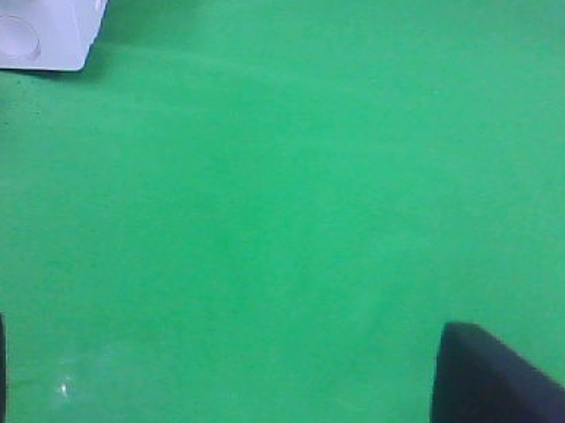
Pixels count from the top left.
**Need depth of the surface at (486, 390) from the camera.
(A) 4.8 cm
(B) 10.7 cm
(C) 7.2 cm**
B

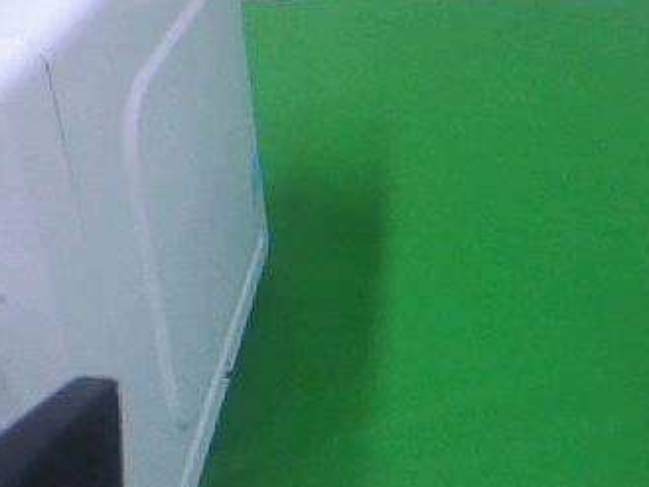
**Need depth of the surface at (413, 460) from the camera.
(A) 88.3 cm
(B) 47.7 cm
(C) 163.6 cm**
B

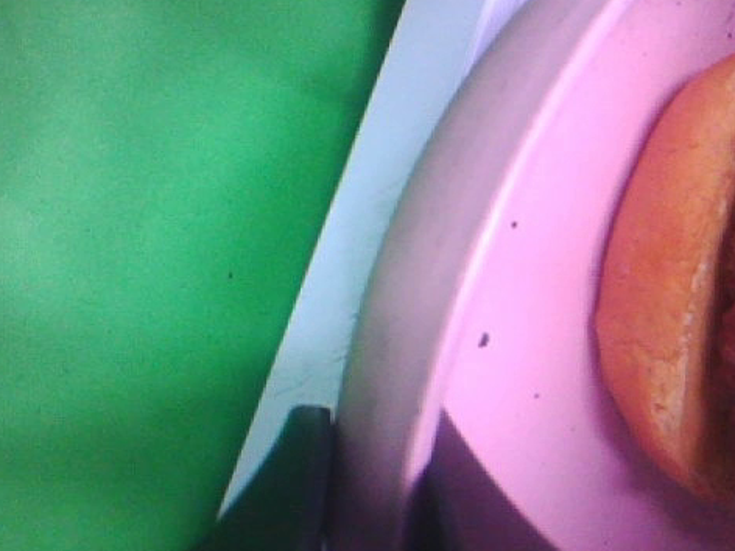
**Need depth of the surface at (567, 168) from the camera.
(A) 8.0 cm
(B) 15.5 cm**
B

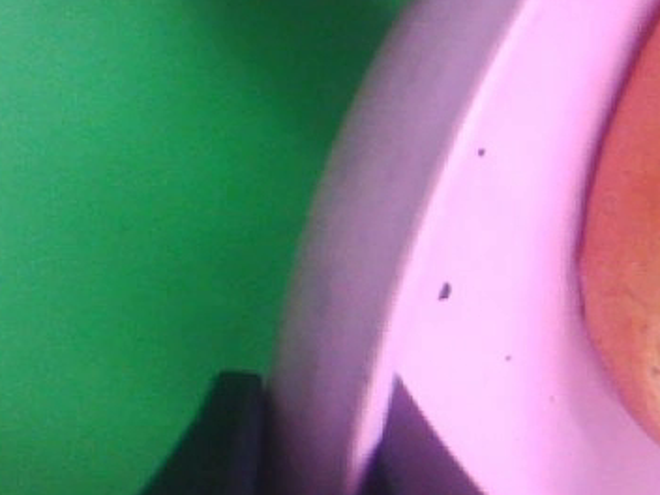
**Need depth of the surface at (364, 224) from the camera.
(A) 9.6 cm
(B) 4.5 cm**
A

